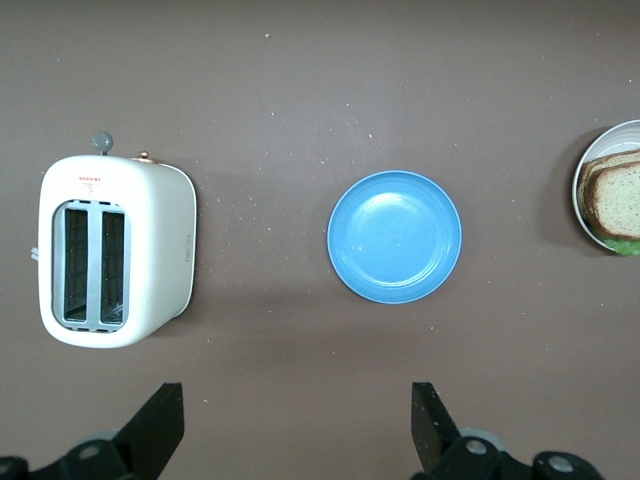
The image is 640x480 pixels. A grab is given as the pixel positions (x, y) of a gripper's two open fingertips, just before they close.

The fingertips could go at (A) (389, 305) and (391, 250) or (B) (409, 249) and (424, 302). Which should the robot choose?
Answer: A

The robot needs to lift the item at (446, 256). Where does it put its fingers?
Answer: [[360, 300], [386, 249]]

